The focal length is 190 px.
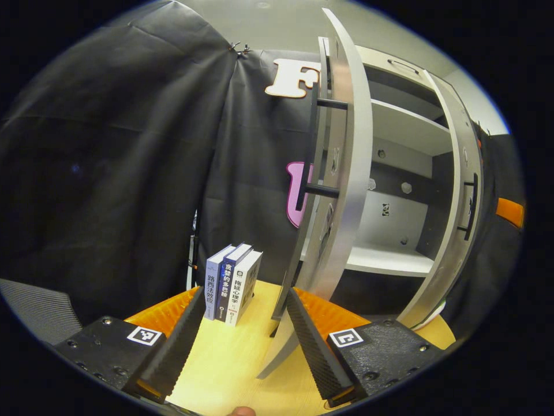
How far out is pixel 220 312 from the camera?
1.510 ft

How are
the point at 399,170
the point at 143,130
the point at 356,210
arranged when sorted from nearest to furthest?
the point at 356,210 → the point at 143,130 → the point at 399,170

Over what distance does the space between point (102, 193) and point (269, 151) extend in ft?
2.07

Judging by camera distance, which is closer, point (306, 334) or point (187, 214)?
point (306, 334)

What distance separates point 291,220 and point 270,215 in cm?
8.9

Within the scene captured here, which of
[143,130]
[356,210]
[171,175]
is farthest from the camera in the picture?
[171,175]

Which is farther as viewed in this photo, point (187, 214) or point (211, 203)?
point (211, 203)

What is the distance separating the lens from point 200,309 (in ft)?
0.36

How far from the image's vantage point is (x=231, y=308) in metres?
0.45

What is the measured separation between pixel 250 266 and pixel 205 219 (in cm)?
33.8

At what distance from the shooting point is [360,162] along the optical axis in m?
0.11

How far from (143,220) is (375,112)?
75.5 cm

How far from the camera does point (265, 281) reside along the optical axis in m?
0.80

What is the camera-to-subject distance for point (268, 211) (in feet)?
2.51

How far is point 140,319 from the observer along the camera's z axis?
65 millimetres

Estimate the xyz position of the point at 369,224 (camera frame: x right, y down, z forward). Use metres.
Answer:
(0.338, 0.065, 0.608)

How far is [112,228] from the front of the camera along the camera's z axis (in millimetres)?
341

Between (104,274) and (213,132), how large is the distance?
0.68 meters

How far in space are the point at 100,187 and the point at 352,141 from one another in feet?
1.71

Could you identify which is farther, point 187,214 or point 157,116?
point 187,214

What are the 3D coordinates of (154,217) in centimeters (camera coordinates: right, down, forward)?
(-36.8, 3.2, 46.9)

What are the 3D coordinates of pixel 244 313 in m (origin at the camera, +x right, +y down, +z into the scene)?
(-0.097, 0.417, 0.540)

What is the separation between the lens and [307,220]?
0.37 meters
